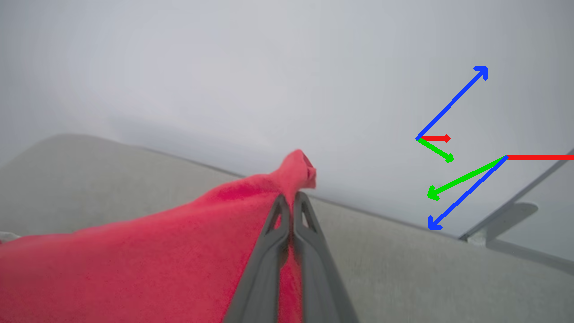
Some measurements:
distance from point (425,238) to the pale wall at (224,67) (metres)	0.397
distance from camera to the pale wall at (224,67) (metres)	0.374
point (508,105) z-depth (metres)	0.268
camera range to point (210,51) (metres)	0.357
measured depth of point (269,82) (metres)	0.369
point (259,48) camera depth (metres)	0.327
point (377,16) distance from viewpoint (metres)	0.245
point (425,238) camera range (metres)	0.280
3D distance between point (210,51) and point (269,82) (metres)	0.107
